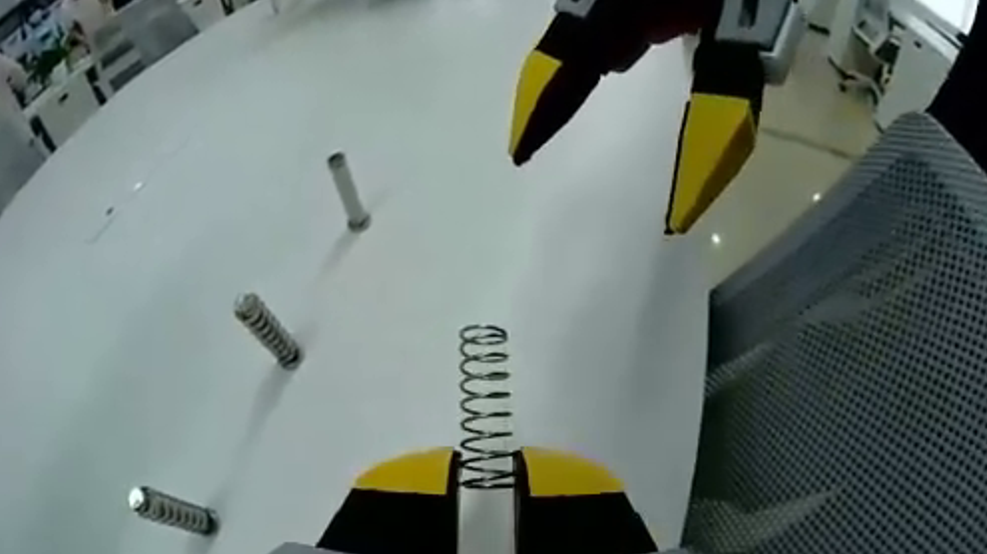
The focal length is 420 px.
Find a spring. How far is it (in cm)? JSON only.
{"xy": [485, 403], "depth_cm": 20.2}
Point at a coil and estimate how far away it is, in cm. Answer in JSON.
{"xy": [178, 513], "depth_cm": 12.8}
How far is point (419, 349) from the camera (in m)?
0.223
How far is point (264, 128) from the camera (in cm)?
39.9
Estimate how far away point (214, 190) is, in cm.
33.5
